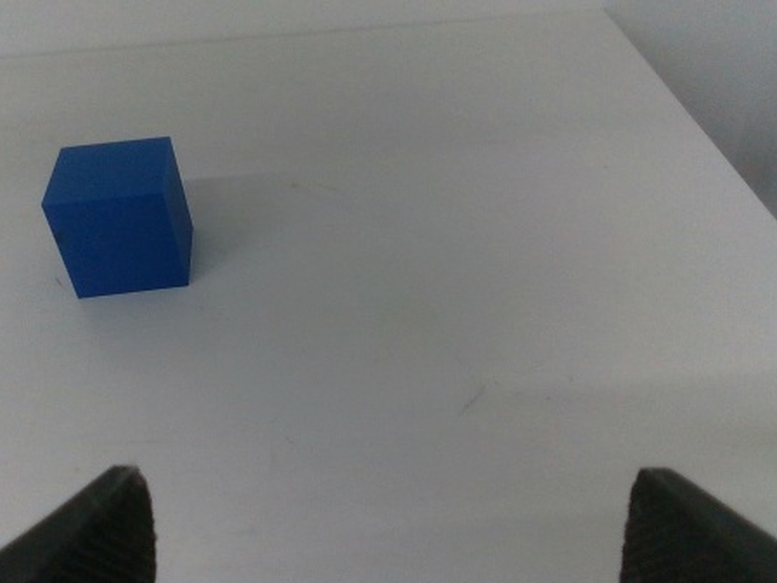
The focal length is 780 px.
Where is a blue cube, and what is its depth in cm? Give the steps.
Position in the image: (113, 205)
Edges: (108, 144), (125, 292)
Apparent span = sqrt((125 - 108)^2 + (292 - 144)^2) = 149 px
Actual span ≈ 7.0 cm
Depth = focal length * actual span / apparent span = 780 * 7.0 / 149 = 36.6 cm
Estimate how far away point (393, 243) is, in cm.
38.6
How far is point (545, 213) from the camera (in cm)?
39.8
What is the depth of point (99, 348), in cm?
34.1
